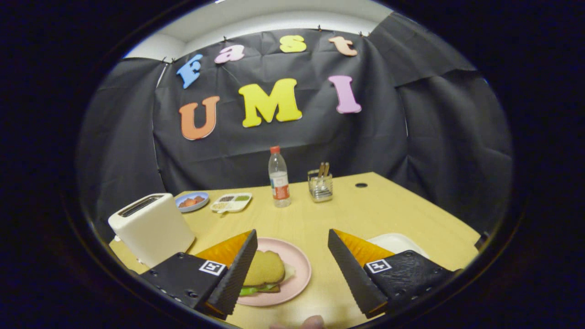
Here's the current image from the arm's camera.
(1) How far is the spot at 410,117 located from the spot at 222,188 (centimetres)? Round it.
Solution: My estimate is 137 cm.
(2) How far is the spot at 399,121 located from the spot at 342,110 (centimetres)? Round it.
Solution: My estimate is 43 cm.
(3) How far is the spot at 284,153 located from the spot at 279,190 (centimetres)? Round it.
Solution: My estimate is 41 cm.
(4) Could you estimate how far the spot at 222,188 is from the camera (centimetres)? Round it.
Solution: 86 cm.
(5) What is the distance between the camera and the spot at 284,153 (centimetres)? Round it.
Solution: Roughly 86 cm from the viewpoint.
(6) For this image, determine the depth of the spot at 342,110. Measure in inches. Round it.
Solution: That's 32 in.
